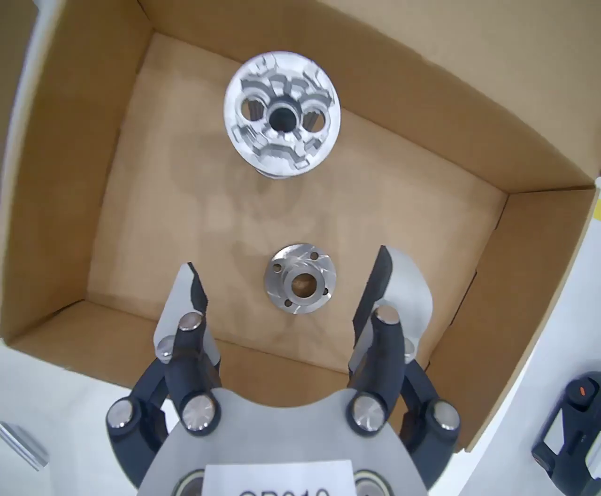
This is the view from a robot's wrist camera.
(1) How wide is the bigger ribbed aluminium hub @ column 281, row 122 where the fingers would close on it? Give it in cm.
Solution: about 5.6 cm
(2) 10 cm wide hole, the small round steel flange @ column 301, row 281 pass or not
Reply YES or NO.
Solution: YES
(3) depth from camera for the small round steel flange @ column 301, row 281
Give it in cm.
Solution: about 18.5 cm
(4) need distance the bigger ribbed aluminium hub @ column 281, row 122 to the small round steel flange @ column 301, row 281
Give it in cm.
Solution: about 11.7 cm
